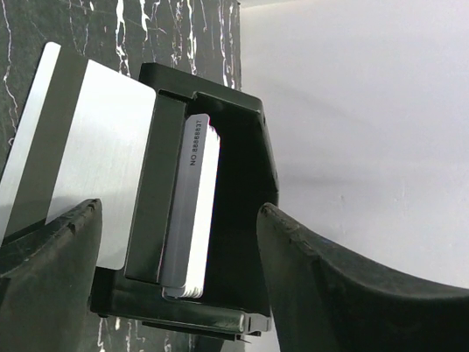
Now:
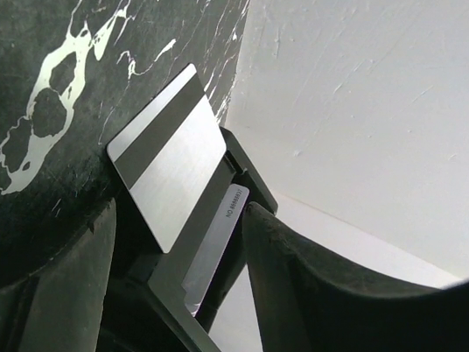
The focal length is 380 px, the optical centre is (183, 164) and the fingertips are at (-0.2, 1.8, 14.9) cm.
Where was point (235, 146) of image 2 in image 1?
[174, 77]
